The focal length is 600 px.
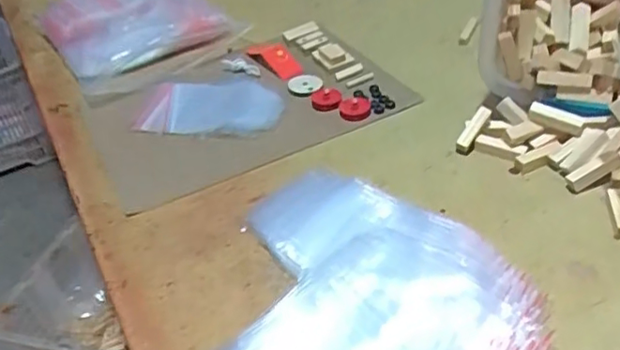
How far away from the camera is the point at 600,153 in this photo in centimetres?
44.3

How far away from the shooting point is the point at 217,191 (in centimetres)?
48.3

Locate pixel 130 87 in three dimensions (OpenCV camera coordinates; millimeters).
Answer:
(-192, -94, 642)

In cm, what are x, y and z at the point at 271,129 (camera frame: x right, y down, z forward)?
(-3.5, -4.2, 55.0)

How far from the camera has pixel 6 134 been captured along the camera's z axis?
183.5cm

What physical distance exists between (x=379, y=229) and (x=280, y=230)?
0.072 m

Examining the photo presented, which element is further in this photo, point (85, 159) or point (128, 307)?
point (85, 159)

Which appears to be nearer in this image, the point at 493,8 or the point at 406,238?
the point at 406,238

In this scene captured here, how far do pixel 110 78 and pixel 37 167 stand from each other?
47.41 inches

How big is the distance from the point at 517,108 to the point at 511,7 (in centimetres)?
8.3

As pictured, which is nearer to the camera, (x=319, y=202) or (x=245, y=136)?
(x=319, y=202)

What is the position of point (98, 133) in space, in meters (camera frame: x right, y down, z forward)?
(-0.209, -0.041, 0.588)

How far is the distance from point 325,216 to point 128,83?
320 millimetres

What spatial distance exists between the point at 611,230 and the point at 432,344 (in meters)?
0.165

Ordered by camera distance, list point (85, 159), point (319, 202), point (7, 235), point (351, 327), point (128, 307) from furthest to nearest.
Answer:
point (7, 235) → point (85, 159) → point (319, 202) → point (128, 307) → point (351, 327)

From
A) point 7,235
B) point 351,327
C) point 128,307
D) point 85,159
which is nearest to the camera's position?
point 351,327

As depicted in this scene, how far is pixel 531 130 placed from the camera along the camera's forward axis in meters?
0.474

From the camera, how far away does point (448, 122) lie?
51.4 centimetres

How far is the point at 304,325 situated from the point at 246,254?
8.0 centimetres

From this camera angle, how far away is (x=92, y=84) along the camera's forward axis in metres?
0.654

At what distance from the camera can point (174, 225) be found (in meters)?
0.453

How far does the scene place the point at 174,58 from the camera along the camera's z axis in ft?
2.356

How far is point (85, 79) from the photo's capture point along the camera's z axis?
666 mm
